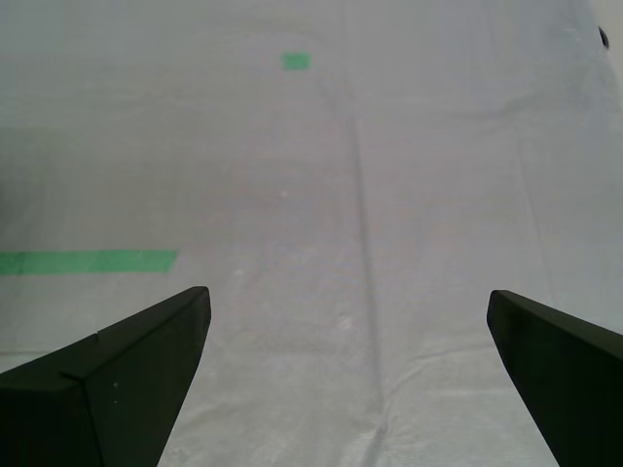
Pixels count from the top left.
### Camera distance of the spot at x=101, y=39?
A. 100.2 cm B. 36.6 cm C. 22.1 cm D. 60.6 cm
B. 36.6 cm

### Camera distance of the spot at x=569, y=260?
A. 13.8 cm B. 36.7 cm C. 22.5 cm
B. 36.7 cm

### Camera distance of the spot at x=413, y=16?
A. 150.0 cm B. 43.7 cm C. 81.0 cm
B. 43.7 cm

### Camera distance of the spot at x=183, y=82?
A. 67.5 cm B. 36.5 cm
B. 36.5 cm

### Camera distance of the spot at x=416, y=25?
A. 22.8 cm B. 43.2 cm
B. 43.2 cm

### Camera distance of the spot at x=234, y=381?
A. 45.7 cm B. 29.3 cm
B. 29.3 cm

